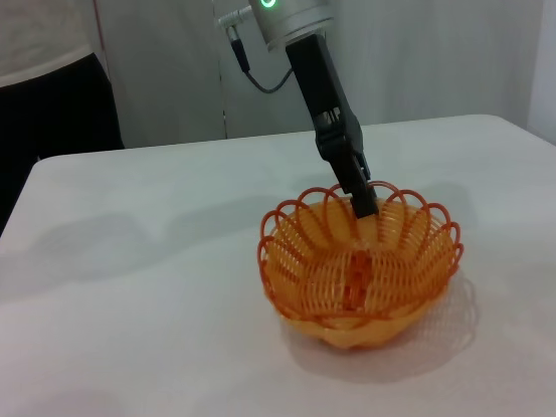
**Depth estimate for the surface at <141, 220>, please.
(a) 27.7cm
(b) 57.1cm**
b

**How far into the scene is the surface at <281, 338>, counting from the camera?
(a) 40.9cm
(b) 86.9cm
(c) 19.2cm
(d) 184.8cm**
a

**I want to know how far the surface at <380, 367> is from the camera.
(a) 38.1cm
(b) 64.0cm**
a

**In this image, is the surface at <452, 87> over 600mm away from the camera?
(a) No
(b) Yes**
b

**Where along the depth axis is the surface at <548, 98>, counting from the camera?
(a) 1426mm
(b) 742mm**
b

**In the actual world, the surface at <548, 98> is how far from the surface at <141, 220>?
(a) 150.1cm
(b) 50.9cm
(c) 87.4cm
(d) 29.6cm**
b

